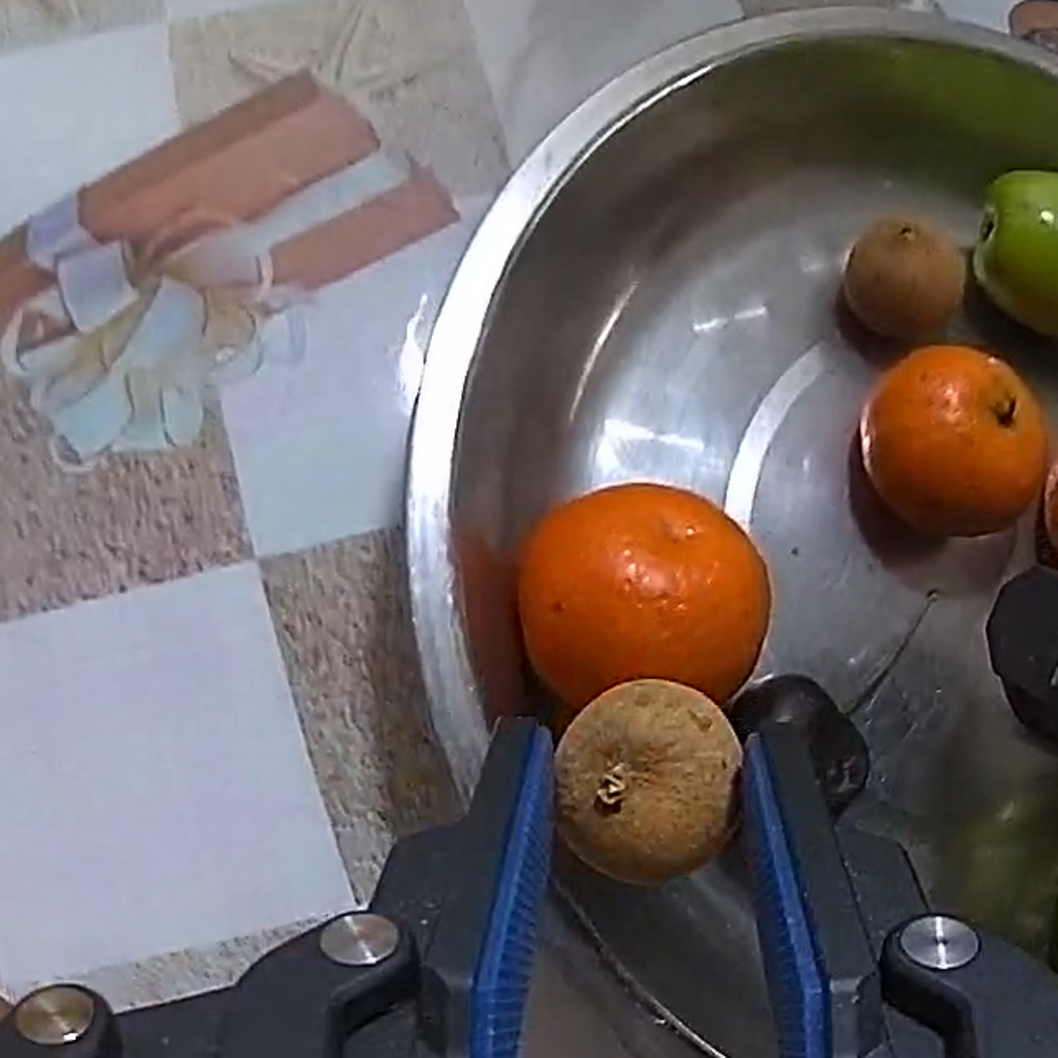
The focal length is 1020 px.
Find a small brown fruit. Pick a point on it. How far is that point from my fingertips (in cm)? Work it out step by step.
Where the fingertips would meet: pixel (632, 745), depth: about 13.1 cm
Small brown fruit: pixel (650, 752), depth: about 12.1 cm
Ahead = object depth - fingertip depth = 12.1 - 13.1 = -1.0 cm
Right of the fingertips: about 0.2 cm
Down from the fingertips: about -0.2 cm
Straight-line distance = sqrt(ahead^2 + right^2 + down^2) = sqrt((-1.0)^2 + 0.2^2 + (-0.2)^2) = 1.0 cm
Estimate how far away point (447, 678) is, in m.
0.140
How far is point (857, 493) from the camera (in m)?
0.203
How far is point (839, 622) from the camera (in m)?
0.193
